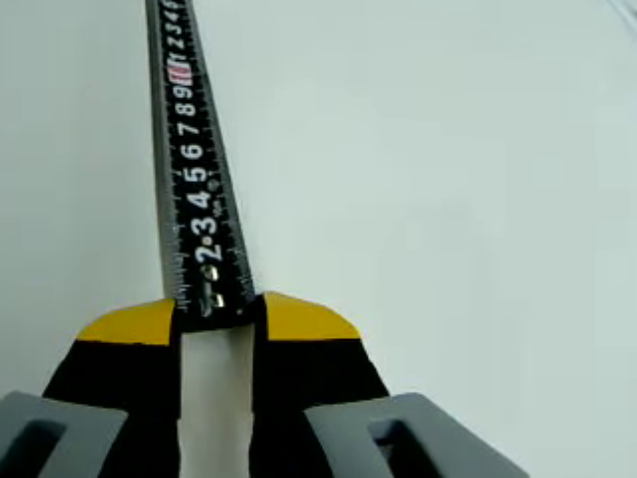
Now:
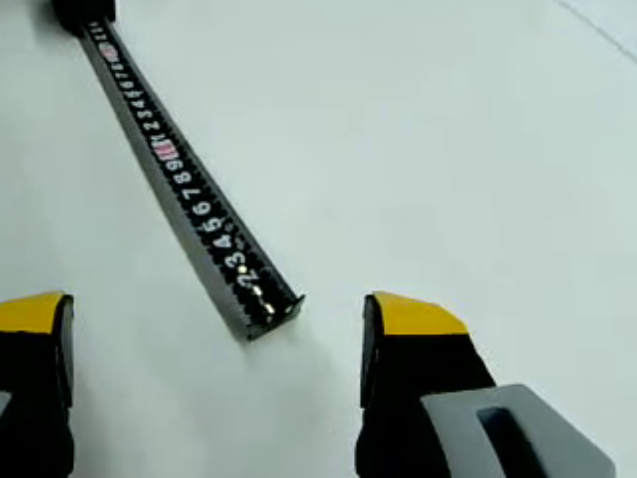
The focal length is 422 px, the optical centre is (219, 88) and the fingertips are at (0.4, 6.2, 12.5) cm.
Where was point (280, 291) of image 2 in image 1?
[240, 284]
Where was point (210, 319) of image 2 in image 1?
[151, 285]
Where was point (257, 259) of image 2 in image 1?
[229, 235]
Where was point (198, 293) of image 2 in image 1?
[150, 253]
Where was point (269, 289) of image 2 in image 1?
[228, 277]
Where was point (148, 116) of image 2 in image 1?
[176, 31]
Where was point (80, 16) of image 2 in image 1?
out of view
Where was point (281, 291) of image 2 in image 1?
[241, 285]
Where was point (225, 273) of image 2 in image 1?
[184, 239]
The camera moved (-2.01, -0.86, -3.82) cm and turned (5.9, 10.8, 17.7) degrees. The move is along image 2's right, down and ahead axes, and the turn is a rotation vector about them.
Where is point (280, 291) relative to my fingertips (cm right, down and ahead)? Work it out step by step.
Match in image 1: (240, 284)
Lens distortion: noticeable, but triangulation still works here
Without the rotation = (240, 284) rotated by (-5.9, -10.8, -17.7) degrees = (229, 334)
Parallax in x = 229 − 280 = -51 px
Pixels from centre = 229 − 219 = 10 px
Depth = (focal length × move right − pixels from centre × move ahead) / parallax = (422 × (-2.01) − 10 × (-3.82)) / (-51) = (-848.22 − (-38.2)) / (-51) = -810.02 / (-51) = 15.9 cm
Right of the camera ≈ 2.5 cm
Down from the camera ≈ 8.4 cm
From the fingertips = (right, down, depth) − fingertips = (2.5, 8.4, 15.9) − (0.4, 6.2, 12.5) = (2.1, 2.2, 3.4) cm
Would the fingertips close on that exact spot? no
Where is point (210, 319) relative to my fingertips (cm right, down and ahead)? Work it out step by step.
Match in image 1: (151, 285)
Lens distortion: noticeable, but triangulation still works here
Without the rotation = (151, 285) rotated by (-5.9, -10.8, -17.7) degrees = (139, 374)
Parallax in x = 139 − 210 = -71 px
Pixels from centre = 139 − 219 = -80 px
Depth = (focal length × move right − pixels from centre × move ahead) / parallax = (422 × (-2.01) − (-80) × (-3.82)) / (-71) = (-848.22 − 305.6) / (-71) = -1153.82 / (-71) = 16.3 cm
Right of the camera ≈ -0.4 cm
Down from the camera ≈ 10.0 cm
From the fingertips = (right, down, depth) − fingertips = (-0.4, 10.0, 16.3) − (0.4, 6.2, 12.5) = (-0.8, 3.8, 3.8) cm
Would the fingertips close on that exact spot? no
